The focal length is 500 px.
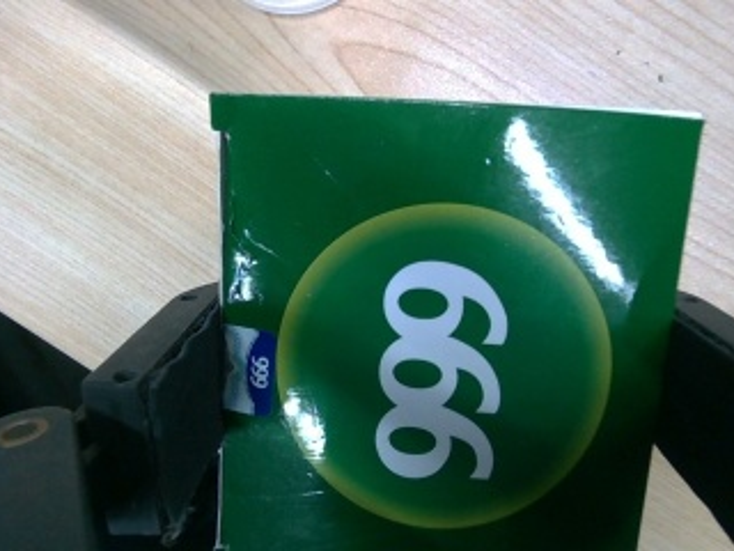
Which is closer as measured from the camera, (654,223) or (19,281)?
(654,223)

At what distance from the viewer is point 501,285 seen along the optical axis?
3.13 inches

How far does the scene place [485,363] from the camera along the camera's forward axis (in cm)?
8.1

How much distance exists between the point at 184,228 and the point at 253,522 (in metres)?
0.102

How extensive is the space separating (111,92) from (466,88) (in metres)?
0.110

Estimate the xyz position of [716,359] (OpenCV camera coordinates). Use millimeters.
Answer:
(51, 12, 70)

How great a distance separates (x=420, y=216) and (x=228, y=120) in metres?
0.034

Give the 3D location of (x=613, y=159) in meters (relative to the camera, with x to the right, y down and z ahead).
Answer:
(0.038, -0.018, 0.075)

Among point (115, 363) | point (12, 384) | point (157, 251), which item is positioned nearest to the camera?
point (115, 363)

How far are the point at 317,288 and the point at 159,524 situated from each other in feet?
0.132

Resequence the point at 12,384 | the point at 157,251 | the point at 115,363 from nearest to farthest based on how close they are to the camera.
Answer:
1. the point at 115,363
2. the point at 157,251
3. the point at 12,384

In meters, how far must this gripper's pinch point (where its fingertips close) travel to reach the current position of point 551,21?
0.094

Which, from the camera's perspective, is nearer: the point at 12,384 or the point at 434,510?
the point at 434,510

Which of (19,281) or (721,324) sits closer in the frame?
(721,324)

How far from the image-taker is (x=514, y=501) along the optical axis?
8.5cm

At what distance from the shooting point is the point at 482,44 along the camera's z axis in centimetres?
14.2

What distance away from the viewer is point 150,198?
162 millimetres

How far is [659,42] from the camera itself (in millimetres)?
137

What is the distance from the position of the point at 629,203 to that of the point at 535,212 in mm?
15

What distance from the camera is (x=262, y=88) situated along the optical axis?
0.500 ft

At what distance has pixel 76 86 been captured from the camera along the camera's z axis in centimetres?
15.8

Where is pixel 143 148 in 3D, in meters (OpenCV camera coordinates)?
(-0.071, -0.040, 0.160)

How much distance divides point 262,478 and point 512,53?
0.422 ft

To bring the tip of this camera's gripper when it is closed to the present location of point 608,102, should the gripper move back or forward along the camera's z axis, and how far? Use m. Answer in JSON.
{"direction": "forward", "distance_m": 0.029}

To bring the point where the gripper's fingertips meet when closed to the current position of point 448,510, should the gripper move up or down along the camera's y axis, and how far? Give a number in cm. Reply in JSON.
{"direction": "down", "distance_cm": 3.2}

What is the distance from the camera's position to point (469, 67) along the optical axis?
0.144m

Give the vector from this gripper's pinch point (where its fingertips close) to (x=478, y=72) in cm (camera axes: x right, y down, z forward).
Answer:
(2.0, -6.8, 3.2)
